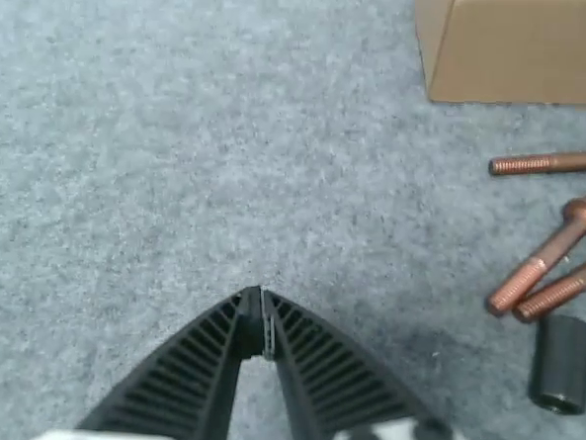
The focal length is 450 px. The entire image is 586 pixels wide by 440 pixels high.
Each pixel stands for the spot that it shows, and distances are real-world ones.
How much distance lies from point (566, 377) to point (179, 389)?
143 mm

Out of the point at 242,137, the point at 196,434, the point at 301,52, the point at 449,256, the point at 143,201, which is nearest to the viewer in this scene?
the point at 196,434

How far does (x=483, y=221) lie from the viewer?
21.8 cm

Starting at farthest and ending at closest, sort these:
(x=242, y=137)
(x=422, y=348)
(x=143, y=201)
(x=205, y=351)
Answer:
(x=242, y=137) → (x=143, y=201) → (x=422, y=348) → (x=205, y=351)

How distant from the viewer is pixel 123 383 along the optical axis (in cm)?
9.0

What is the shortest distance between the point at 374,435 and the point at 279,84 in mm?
243

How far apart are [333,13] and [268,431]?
28.2 centimetres

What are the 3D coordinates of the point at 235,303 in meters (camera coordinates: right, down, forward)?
(-0.016, 0.023, 0.125)

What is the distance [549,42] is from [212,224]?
0.616ft

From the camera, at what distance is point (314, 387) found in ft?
0.30

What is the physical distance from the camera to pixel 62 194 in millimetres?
238

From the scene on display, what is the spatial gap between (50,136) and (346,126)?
0.17 meters

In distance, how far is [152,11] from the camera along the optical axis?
33.6 cm

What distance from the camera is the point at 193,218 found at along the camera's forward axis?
0.742 ft

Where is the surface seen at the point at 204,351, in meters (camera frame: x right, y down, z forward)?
(-0.020, 0.030, 0.101)

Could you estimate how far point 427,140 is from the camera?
0.25 meters

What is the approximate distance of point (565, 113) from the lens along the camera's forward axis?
0.26 metres

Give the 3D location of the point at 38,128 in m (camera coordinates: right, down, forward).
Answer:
(-0.153, -0.055, 0.269)

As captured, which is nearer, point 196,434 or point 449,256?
point 196,434

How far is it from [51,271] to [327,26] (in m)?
0.24

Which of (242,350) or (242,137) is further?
(242,137)

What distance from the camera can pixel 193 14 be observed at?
0.33 meters

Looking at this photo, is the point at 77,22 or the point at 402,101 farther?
the point at 77,22
